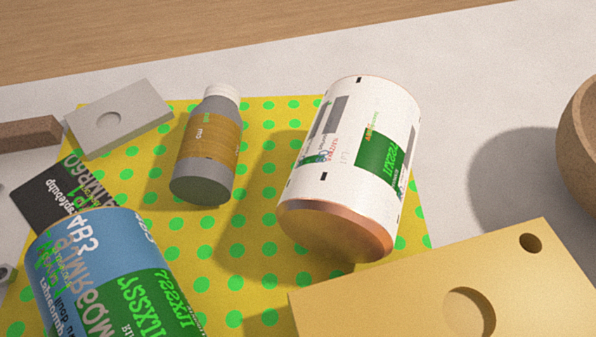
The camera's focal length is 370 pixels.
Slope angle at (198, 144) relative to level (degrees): 4
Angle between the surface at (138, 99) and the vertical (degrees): 90
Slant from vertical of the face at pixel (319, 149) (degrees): 57
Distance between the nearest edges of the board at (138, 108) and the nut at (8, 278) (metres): 0.091
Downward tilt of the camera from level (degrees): 57
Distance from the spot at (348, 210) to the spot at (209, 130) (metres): 0.123
